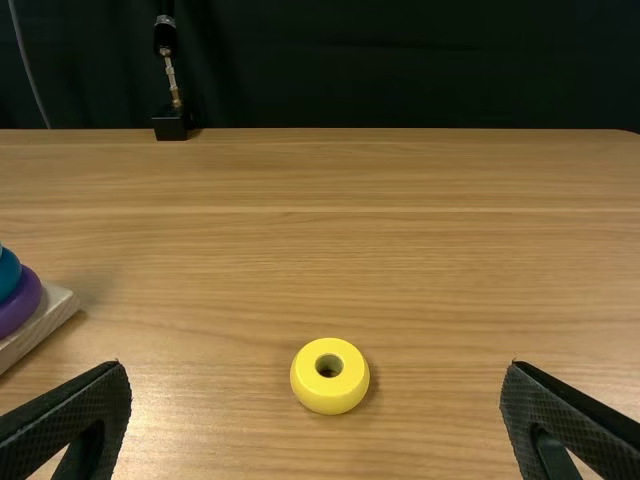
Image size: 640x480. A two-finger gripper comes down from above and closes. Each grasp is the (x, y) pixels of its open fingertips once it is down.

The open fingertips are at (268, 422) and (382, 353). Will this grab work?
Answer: Yes

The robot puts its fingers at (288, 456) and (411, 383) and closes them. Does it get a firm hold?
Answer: No

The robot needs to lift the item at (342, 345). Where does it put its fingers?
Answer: [[274, 380], [384, 385]]

